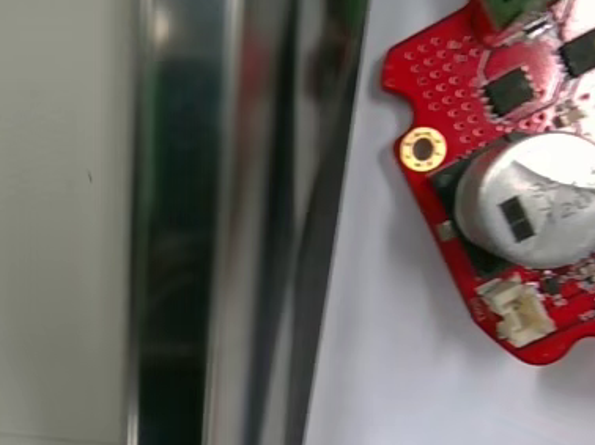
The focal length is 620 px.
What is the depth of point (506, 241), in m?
0.073
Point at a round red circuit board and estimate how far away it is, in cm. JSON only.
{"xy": [455, 71], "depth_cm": 8.4}
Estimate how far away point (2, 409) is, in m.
0.114
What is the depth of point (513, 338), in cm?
8.8
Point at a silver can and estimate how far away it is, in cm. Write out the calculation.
Location: (543, 202)
Edge pixels: (527, 137), (547, 269)
Span in pixels = √((547 - 527)² + (269 - 137)²) = 134 px
Actual span ≈ 1.6 cm
Distance from the camera = focal length · actual span / span in pixels = 620 · 1.6 / 134 = 7.4 cm
